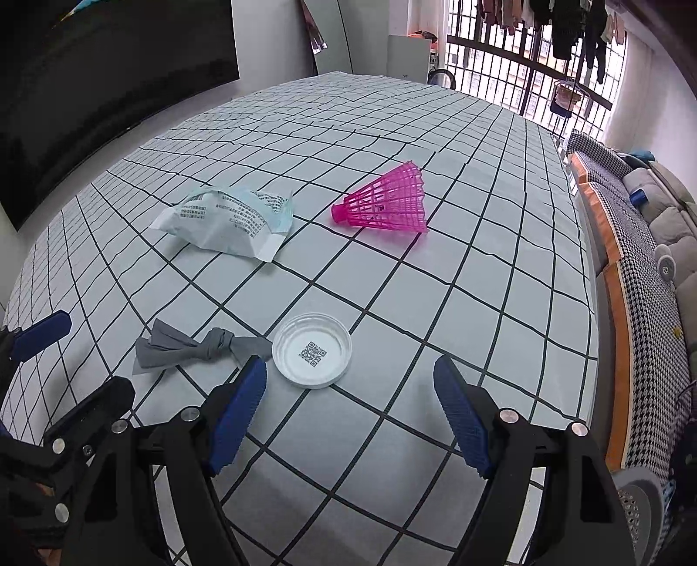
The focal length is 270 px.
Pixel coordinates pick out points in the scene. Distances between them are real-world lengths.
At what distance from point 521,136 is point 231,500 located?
2.181ft

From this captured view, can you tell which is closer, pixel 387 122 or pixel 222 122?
pixel 387 122

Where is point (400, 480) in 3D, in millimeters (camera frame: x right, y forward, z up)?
(23, 102, -85)

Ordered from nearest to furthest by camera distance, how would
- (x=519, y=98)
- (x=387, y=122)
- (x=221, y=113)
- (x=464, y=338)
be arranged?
(x=464, y=338)
(x=387, y=122)
(x=221, y=113)
(x=519, y=98)

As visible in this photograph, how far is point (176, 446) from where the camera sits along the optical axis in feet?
0.182

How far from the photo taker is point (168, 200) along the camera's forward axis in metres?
0.237

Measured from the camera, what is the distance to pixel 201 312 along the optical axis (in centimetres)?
15.4

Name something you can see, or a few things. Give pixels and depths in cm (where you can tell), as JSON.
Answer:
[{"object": "white round lid", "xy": [312, 349], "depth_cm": 14.1}, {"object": "pink plastic shuttlecock", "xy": [386, 203], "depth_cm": 16.9}, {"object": "knotted grey rag", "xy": [196, 347], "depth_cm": 12.8}, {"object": "grey perforated bin", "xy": [641, 510]}, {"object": "sofa", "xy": [654, 227]}, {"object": "pale crumpled packet", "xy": [229, 222], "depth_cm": 16.4}]

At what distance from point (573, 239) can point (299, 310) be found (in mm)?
278

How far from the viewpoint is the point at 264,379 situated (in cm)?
11.4

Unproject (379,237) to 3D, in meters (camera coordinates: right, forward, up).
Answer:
(0.022, 0.192, 0.044)

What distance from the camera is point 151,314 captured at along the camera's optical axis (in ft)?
0.498

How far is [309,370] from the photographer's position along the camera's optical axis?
0.134 meters

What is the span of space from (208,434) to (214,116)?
0.654 metres

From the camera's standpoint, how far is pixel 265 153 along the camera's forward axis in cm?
28.4

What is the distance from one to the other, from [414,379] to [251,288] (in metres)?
0.113

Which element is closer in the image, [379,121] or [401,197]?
[401,197]

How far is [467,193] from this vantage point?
0.233m
